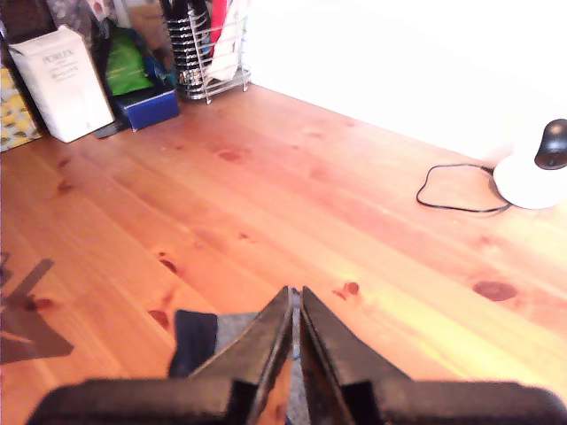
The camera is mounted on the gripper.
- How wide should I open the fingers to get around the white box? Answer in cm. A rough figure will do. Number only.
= 10
